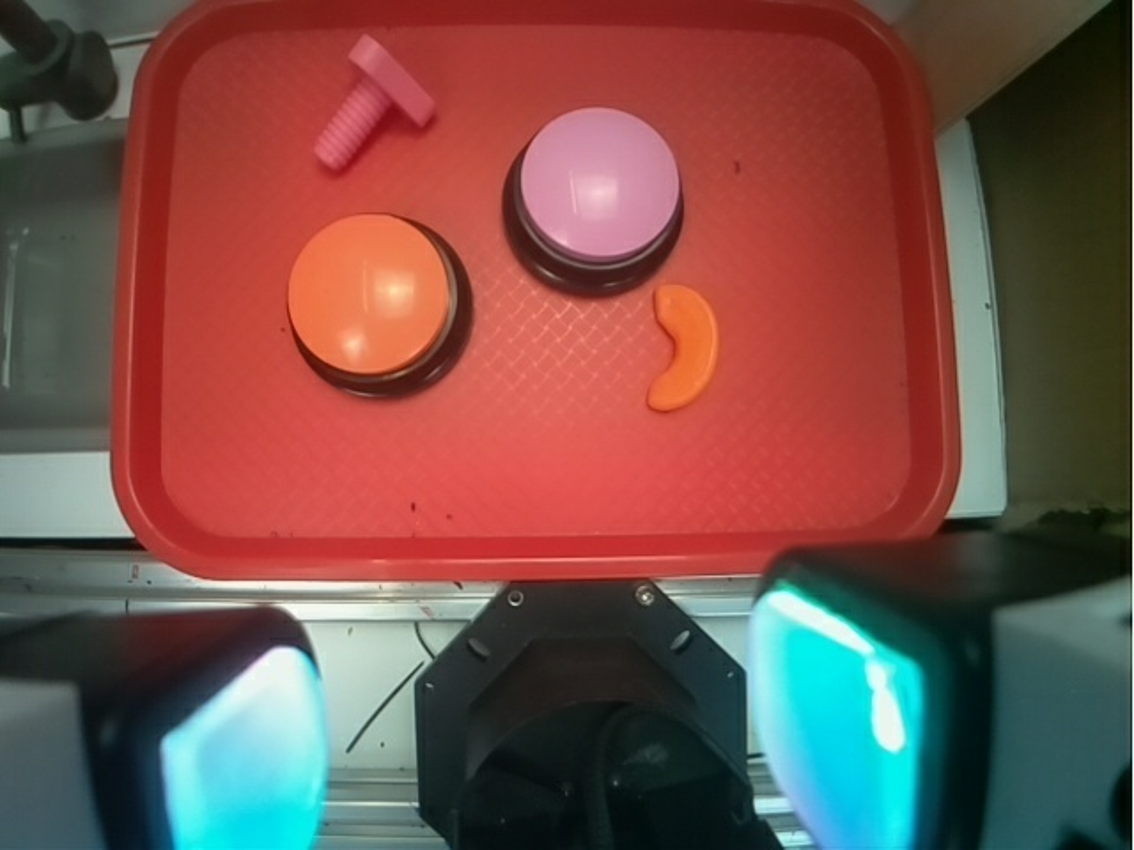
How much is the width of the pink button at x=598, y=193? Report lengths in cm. 7.2 centimeters
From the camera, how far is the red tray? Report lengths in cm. 28.4 centimeters
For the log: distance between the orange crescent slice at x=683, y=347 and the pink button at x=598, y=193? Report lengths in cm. 8.1 centimeters
